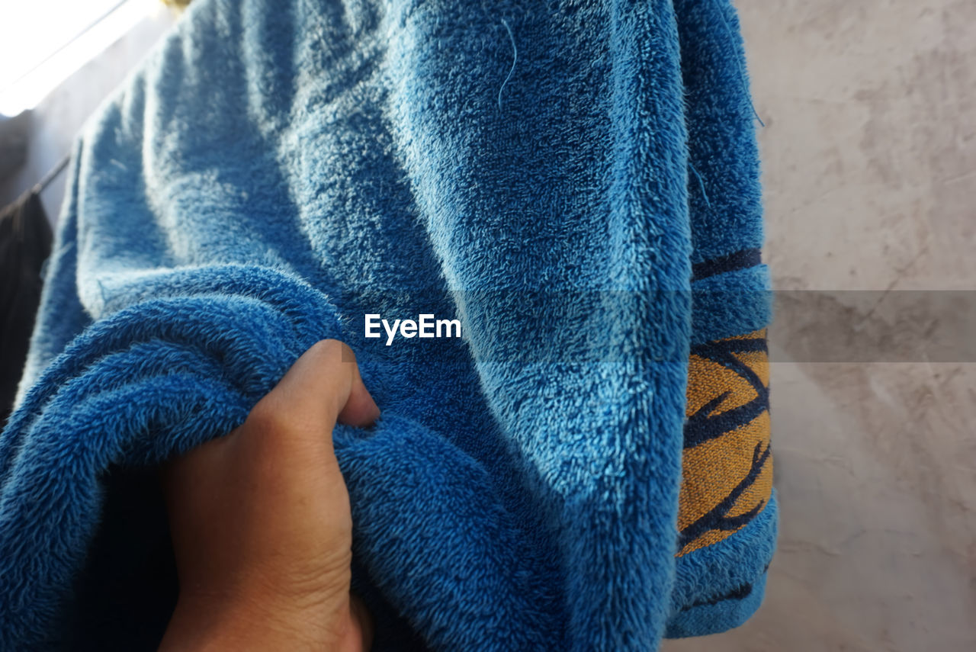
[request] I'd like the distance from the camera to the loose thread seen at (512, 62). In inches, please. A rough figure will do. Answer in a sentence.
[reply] The estimated depth of the loose thread seen at (512, 62) from the camera is 10 inches.
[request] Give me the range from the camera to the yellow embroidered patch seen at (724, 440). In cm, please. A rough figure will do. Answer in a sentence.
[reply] The estimated depth of the yellow embroidered patch seen at (724, 440) from the camera is 27 centimetres.
